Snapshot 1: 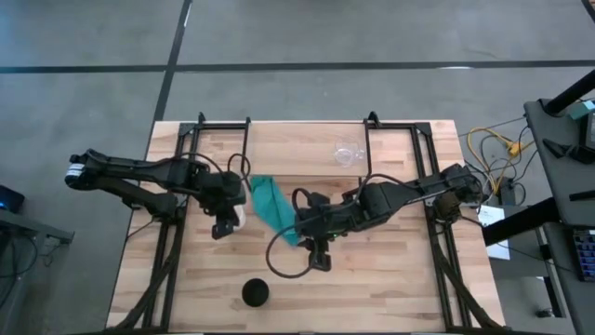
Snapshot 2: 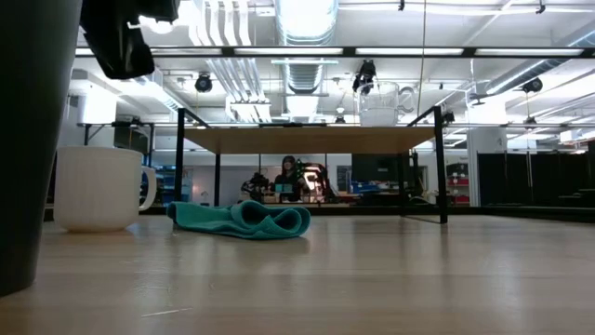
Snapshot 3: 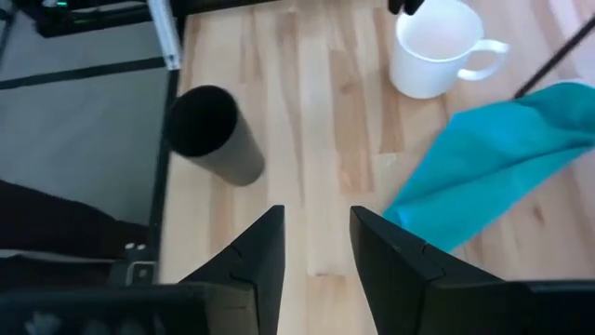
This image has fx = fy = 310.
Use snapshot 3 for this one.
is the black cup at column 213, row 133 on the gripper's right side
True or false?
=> false
